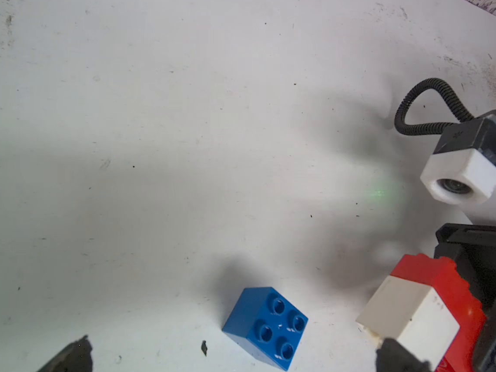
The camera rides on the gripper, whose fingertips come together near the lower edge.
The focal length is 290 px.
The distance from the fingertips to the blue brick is eight centimetres.
